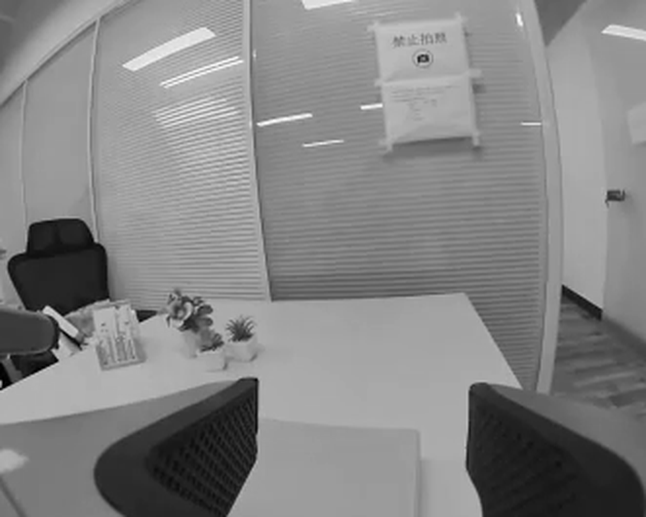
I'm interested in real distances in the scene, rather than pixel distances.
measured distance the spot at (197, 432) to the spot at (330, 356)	0.522 m
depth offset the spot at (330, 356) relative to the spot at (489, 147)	-0.292 m
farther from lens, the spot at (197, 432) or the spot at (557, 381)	the spot at (557, 381)
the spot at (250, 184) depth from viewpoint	1.128 m
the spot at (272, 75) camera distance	1.028 m
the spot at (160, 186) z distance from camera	1.284 m
